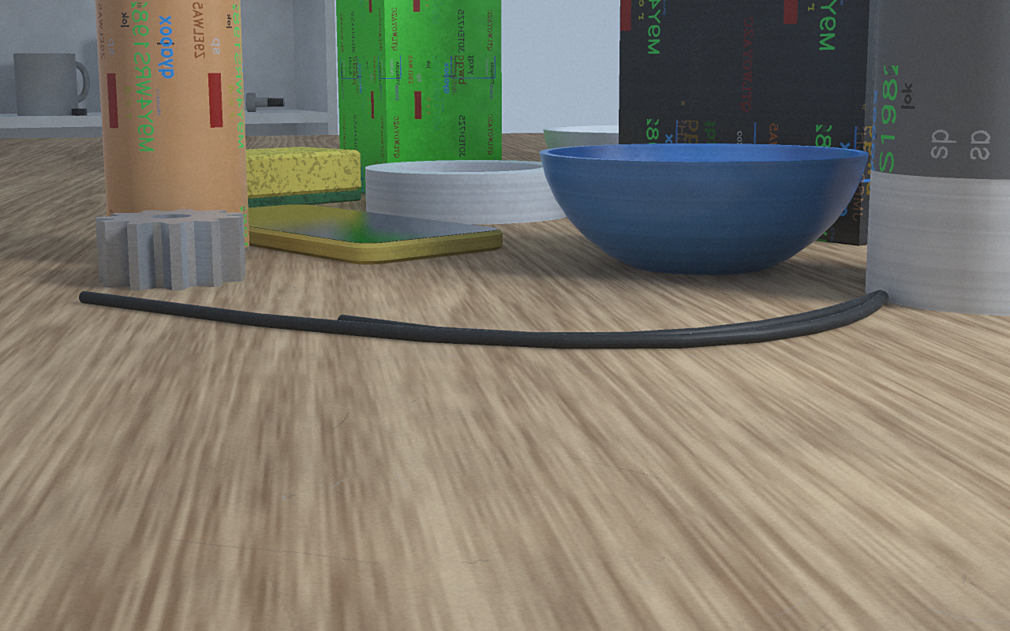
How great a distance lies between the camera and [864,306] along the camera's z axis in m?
0.386

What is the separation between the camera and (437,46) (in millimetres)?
769

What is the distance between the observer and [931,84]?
15.41 inches

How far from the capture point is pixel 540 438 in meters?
0.261

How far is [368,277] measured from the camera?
47.1 centimetres

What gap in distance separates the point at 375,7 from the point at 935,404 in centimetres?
54.1

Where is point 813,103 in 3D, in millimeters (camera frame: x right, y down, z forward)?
(130, -89, 561)

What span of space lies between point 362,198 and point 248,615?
0.610 m

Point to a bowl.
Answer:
[702,201]

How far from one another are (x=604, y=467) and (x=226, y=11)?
1.016 feet

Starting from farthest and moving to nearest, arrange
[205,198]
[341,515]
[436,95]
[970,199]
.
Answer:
[436,95], [205,198], [970,199], [341,515]

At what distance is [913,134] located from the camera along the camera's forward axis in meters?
0.399

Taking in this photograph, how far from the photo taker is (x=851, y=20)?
0.540 m

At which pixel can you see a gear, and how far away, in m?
[170, 249], 0.440 m

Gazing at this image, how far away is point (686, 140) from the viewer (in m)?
0.623

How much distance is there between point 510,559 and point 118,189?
13.39 inches

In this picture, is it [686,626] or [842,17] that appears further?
[842,17]

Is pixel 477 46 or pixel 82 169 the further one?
pixel 82 169

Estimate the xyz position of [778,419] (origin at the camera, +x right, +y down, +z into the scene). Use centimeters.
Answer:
(5.7, 2.1, 27.5)
